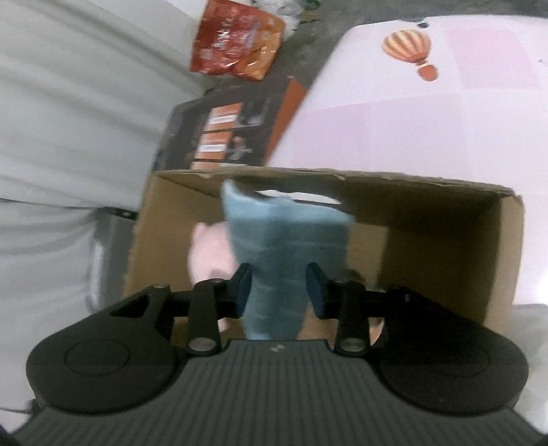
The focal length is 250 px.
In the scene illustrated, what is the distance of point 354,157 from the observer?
26.4cm

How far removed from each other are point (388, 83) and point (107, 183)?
1257 mm

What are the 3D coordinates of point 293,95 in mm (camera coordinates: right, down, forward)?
(35, -240, 486)

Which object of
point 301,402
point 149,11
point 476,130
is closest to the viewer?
point 301,402

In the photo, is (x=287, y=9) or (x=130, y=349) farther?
(x=287, y=9)

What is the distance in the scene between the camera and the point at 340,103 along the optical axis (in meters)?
0.292

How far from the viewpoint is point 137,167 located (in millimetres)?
1218

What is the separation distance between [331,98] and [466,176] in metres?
0.192

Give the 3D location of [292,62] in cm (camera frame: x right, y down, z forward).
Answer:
(7.8, -71.6, 107.4)

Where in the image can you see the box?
(445, 260)

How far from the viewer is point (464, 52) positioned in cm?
19.9

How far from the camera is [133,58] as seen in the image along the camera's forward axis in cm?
110.1

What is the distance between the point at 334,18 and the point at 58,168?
1.478 m

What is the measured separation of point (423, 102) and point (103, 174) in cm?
129.8

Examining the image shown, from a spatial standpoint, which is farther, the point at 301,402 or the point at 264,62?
the point at 264,62

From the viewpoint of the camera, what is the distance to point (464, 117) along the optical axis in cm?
19.7

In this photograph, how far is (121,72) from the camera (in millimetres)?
1063

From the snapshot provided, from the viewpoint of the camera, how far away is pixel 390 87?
253 millimetres
